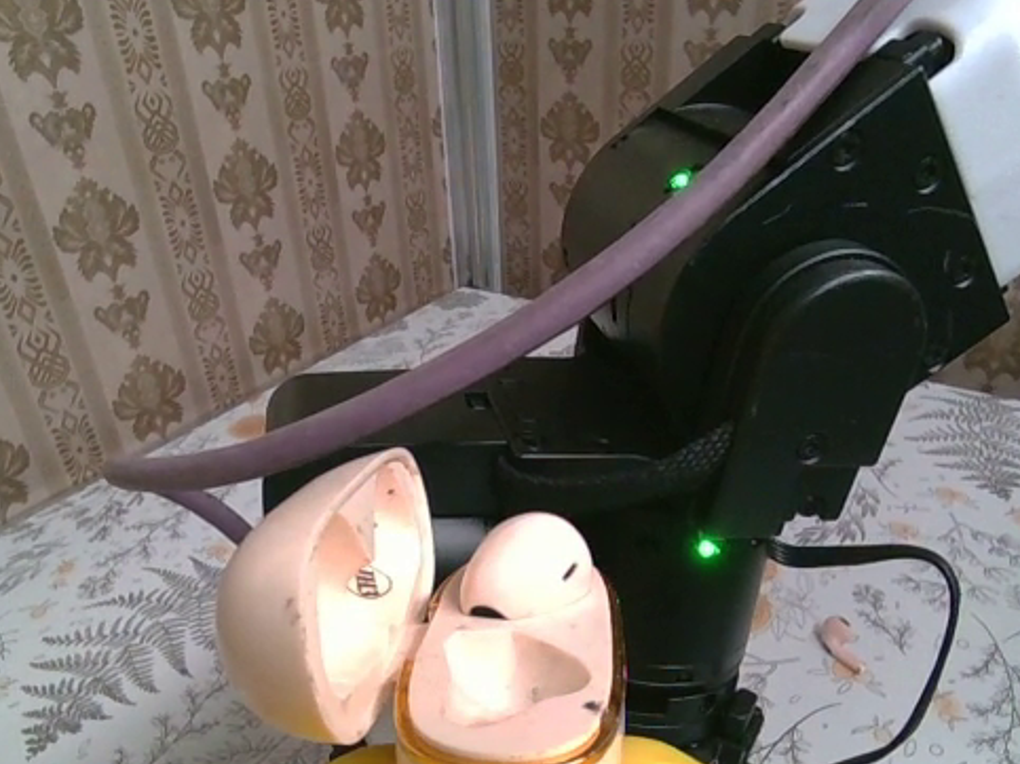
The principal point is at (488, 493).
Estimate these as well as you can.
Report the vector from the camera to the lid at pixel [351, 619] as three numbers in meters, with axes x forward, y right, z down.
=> (0.091, -0.015, 0.014)
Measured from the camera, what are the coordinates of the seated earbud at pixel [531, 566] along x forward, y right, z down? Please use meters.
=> (0.095, 0.005, 0.008)
